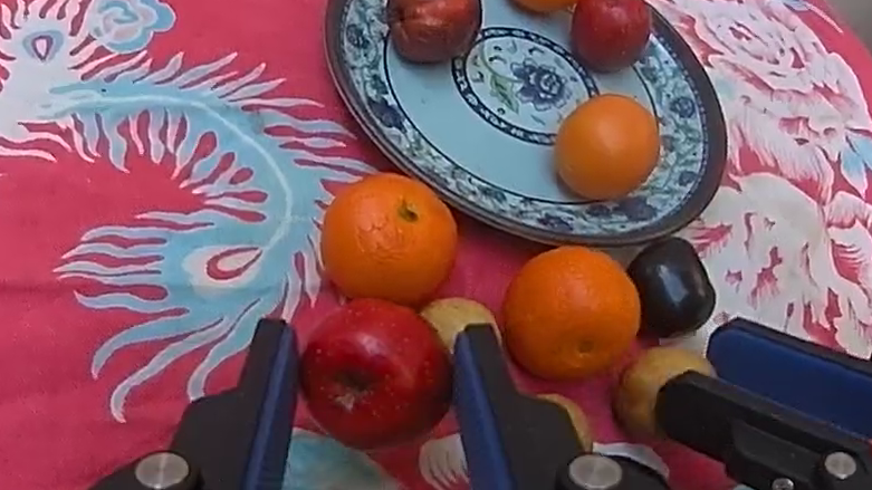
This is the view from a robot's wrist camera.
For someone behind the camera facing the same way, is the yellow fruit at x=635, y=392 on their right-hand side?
Yes.
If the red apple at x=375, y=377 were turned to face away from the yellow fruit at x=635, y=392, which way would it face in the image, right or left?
Left.
